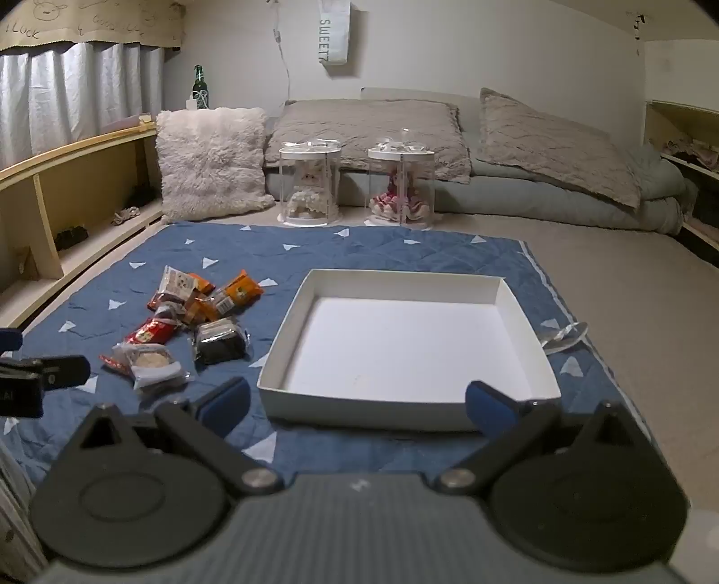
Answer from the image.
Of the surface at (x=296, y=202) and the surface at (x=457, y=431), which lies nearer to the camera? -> surface at (x=457, y=431)
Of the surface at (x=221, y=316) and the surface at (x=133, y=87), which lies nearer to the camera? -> surface at (x=221, y=316)
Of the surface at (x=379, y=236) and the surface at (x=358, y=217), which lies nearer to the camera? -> surface at (x=379, y=236)
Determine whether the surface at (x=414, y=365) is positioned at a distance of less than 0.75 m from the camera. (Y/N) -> Y.
